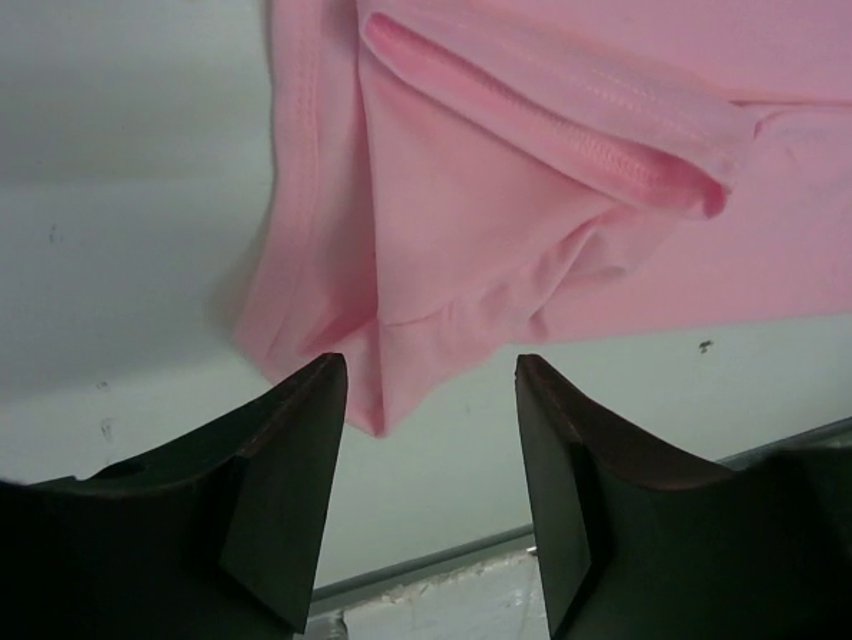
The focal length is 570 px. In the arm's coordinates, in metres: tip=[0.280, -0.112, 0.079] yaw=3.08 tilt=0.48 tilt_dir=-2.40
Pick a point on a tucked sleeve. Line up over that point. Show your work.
Tucked sleeve: pixel (562, 124)
Where the gripper would land: (357, 247)
Error right in the picture ~ 0.070 m
Error up in the picture ~ 0.043 m
Picture right, in the arm's axes = (cos(yaw), sin(yaw)) = (cos(3.08), sin(3.08)) = (-0.998, 0.062)
Picture up, in the arm's axes = (-sin(yaw), cos(yaw)) = (-0.062, -0.998)
Move = error right * picture right + error up * picture up = 0.070 * (-0.998, 0.062) + 0.043 * (-0.062, -0.998) = (-0.073, -0.039) m
Target = tip + move = (0.280, -0.112) + (-0.073, -0.039) = (0.207, -0.151) m
Length of the move = sqrt((-0.073)**2 + (-0.039)**2) = 0.083 m
Lined up already (within 0.02 m)? 0.083 >= 0.02, so no
